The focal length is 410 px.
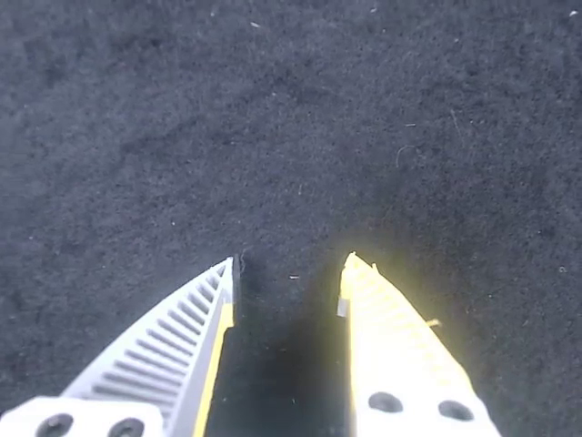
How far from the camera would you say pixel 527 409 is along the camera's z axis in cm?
14.7

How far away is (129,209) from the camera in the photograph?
11.6 cm

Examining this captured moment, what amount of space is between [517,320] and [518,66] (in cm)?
8.3

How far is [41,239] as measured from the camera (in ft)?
0.374

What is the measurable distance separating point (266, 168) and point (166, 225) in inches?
1.30

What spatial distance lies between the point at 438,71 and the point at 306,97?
41 mm

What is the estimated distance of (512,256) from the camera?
138mm

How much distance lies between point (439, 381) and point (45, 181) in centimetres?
10.7

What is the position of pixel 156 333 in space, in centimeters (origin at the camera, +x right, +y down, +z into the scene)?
(-2.7, 2.6, 9.0)

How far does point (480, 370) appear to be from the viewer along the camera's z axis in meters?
0.141

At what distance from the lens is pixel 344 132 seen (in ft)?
0.402

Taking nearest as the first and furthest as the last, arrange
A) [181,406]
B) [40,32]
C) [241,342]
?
1. [181,406]
2. [40,32]
3. [241,342]

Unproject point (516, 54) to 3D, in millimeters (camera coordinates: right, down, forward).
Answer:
(73, -49, 127)

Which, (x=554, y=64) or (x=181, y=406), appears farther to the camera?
(x=554, y=64)

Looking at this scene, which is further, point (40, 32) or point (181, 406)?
point (40, 32)

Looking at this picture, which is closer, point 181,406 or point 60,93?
point 181,406

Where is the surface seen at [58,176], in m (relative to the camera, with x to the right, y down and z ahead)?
(-0.060, -0.010, 0.112)

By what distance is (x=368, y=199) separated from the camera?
0.127 m

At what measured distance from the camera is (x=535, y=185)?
13.5cm

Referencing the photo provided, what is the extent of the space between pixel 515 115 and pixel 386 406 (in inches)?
4.00

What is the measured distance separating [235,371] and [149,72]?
91mm

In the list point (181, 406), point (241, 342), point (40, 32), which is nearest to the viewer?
point (181, 406)

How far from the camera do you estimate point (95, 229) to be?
0.116m
